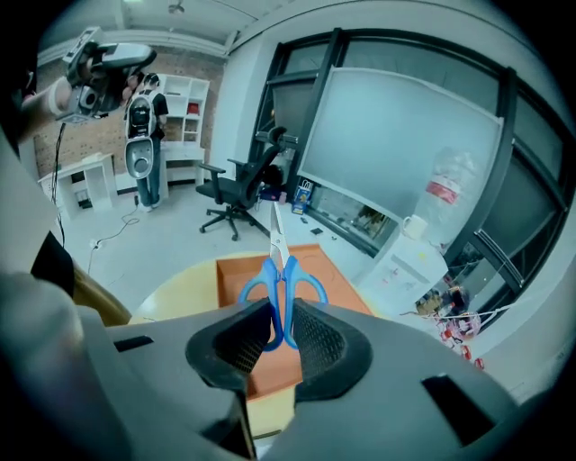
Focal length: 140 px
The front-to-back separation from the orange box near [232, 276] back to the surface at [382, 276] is 0.32 m.
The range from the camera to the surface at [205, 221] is 1.56 m.
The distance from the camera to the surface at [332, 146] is 1.18 m.
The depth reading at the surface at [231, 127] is 1.62 m.
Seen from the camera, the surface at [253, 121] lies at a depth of 1.60 m.
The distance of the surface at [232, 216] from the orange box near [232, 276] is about 1.40 m.
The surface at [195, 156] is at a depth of 1.77 m.
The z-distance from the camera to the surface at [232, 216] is 1.57 m.
